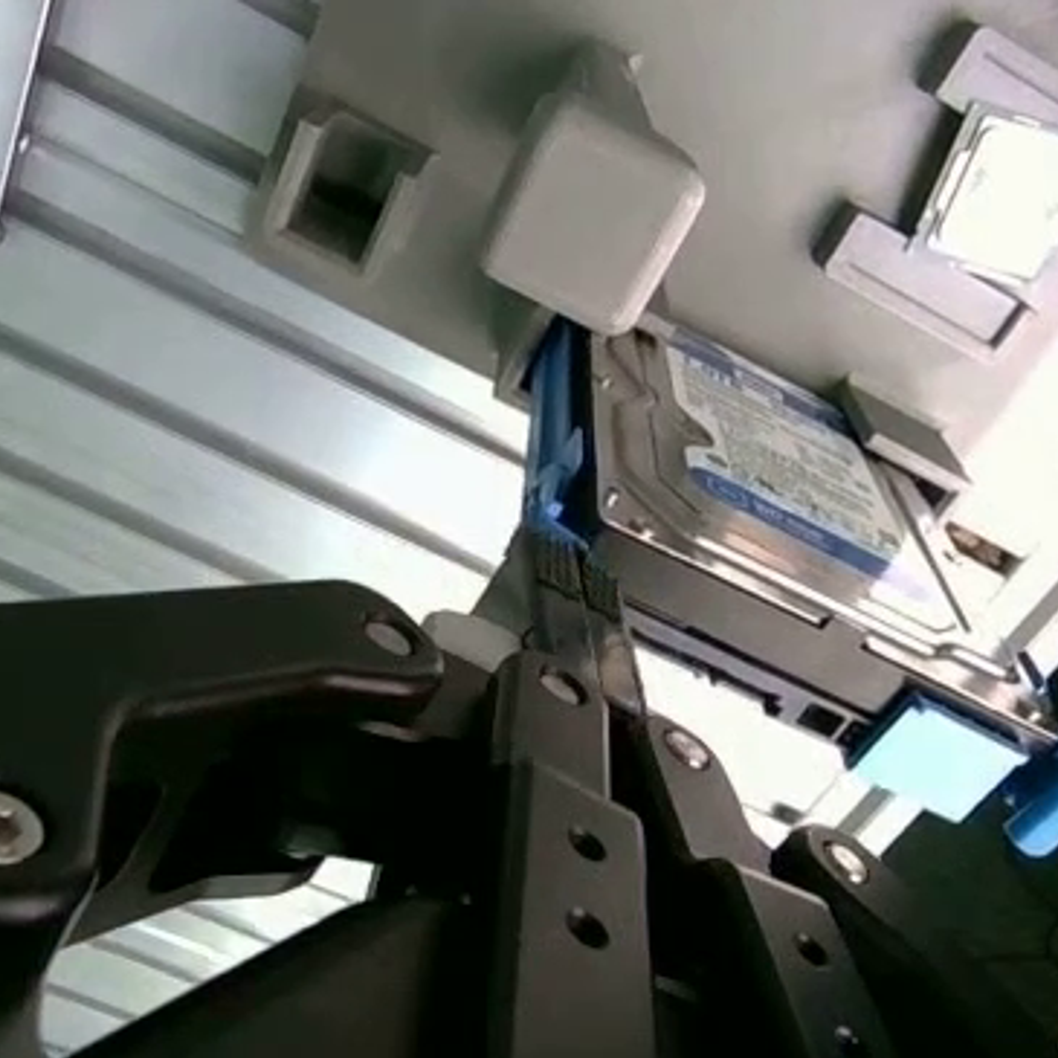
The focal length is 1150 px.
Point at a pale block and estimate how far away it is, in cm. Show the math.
Pixel: (595, 198)
Edge pixels: (516, 145), (684, 237)
Span in the image = √((684 - 516)² + (237 - 145)²) = 192 px
Real span ≈ 3.0 cm
Depth = focal length × real span / span in the image = 1150 × 3.0 / 192 = 18.0 cm
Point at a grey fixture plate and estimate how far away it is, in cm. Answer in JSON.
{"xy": [433, 71], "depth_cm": 29.3}
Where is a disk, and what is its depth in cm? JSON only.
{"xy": [755, 462], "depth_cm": 25.1}
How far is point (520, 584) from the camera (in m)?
0.156
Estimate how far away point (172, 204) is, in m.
0.320
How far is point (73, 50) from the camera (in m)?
0.299
